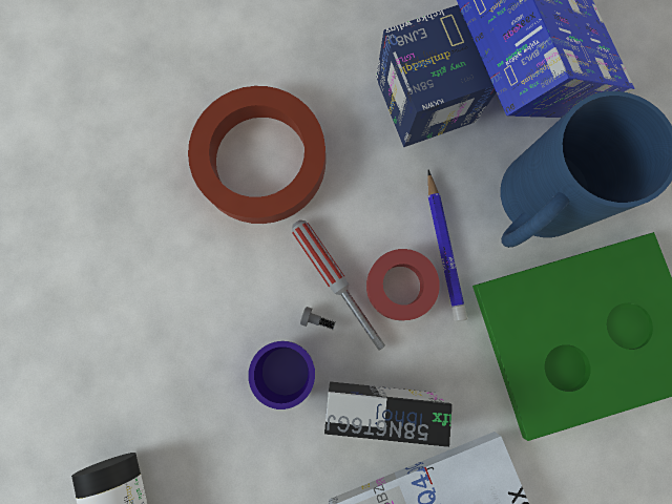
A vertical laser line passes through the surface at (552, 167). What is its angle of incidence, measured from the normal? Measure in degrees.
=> 90
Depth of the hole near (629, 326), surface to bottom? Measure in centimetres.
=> 0.4
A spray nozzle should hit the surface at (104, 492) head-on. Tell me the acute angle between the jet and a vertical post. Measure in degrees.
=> 17
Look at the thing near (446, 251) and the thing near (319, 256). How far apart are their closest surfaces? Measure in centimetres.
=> 5.9
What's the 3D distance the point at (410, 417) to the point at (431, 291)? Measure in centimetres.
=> 9.9
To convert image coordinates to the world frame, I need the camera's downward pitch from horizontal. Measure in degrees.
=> 82
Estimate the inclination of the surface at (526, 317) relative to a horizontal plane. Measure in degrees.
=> 0
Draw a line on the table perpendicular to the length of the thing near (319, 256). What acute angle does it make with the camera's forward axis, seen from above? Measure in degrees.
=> 56
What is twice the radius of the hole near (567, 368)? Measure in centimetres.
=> 3.6
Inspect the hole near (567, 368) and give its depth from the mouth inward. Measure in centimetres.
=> 0.8
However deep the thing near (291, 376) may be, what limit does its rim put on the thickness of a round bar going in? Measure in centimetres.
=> 4.0
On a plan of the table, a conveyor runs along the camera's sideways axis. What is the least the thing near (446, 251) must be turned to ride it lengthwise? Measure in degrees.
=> 79
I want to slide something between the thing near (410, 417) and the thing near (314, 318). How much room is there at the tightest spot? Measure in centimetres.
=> 4.0
